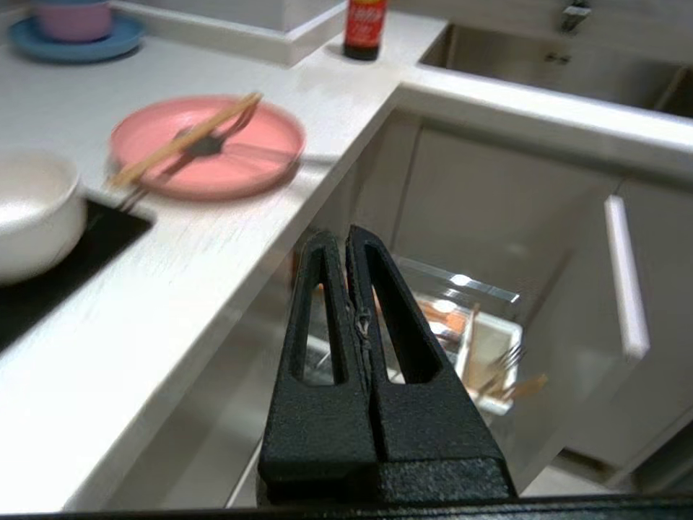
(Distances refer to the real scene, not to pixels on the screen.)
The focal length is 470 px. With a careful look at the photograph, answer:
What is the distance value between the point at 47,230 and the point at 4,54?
1.735ft

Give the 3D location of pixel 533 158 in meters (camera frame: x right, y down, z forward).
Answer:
(0.289, -0.158, 0.757)

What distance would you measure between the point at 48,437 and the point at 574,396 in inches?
20.96

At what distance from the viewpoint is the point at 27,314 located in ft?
0.931

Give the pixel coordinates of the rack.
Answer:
(459, 289)

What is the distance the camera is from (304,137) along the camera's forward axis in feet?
1.627

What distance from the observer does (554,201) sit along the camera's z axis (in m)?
0.789

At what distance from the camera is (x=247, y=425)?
22.82 inches

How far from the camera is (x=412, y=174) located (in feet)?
2.764

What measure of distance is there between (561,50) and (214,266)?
3.513 feet

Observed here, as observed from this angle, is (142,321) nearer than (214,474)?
Yes

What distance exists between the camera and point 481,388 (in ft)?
2.118

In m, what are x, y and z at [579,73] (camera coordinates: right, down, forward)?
(0.531, -0.429, 1.120)

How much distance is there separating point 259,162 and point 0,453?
1.078ft

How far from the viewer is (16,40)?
616 mm

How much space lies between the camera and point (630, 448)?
1072 mm

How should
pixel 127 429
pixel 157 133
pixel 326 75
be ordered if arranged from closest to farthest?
pixel 127 429 → pixel 157 133 → pixel 326 75

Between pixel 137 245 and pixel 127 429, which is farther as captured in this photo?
pixel 137 245
